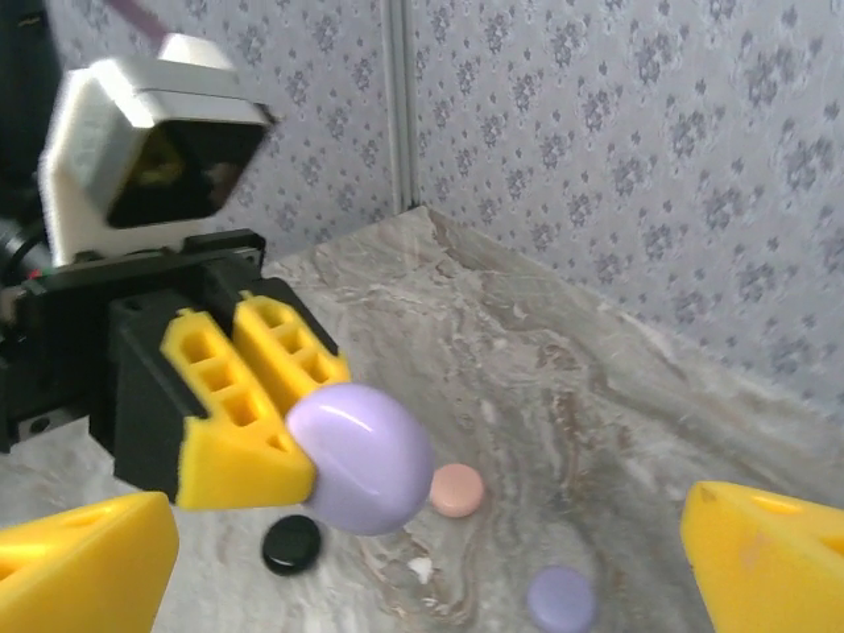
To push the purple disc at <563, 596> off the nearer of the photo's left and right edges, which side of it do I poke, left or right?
left
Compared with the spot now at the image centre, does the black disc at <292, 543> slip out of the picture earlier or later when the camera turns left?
later
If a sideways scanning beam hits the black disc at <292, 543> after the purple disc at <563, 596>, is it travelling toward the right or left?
left
